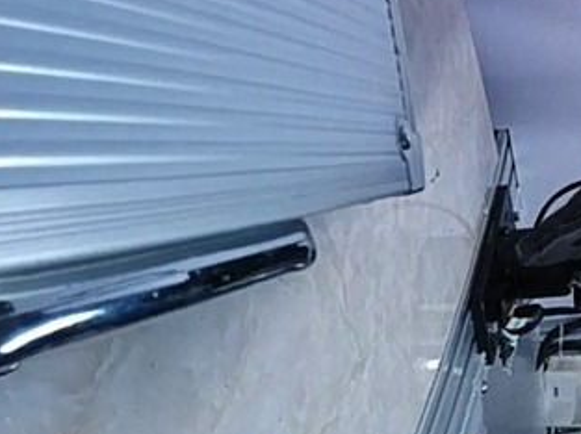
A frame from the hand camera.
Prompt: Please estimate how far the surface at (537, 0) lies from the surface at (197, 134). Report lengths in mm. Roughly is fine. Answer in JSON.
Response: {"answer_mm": 657}

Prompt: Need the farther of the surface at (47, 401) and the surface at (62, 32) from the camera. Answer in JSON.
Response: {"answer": "surface at (47, 401)"}

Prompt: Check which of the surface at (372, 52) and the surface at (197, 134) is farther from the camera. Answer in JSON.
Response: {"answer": "surface at (372, 52)"}

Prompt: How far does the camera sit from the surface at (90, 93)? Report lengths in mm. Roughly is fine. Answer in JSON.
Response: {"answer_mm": 74}

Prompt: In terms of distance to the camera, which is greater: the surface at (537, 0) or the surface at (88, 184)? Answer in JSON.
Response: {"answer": "surface at (537, 0)"}

